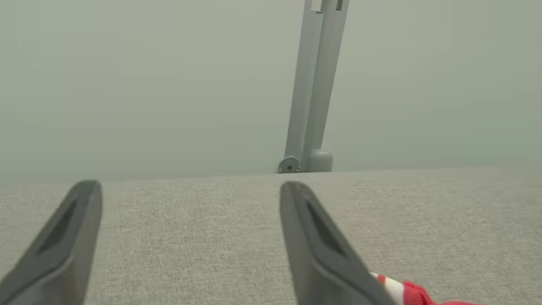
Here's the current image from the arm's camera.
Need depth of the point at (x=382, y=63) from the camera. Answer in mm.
About 746 mm
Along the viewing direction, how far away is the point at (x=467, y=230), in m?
About 0.366 m
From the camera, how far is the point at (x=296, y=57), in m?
About 0.690 m
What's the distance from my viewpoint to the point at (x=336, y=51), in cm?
About 71.5 cm
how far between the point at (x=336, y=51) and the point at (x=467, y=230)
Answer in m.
About 0.411 m
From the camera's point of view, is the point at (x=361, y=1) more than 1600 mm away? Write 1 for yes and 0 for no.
0
